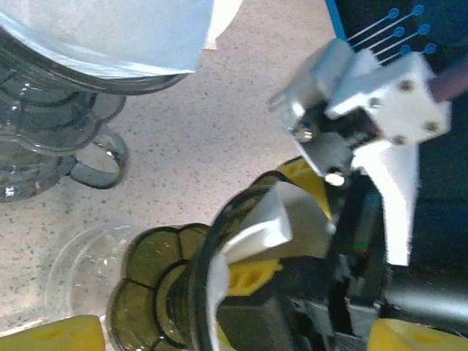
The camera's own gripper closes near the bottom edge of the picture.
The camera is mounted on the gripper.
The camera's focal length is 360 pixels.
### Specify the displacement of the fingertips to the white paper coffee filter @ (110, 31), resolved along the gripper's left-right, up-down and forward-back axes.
Go 4.0 centimeters left, 7.1 centimeters up and 5.6 centimeters forward.

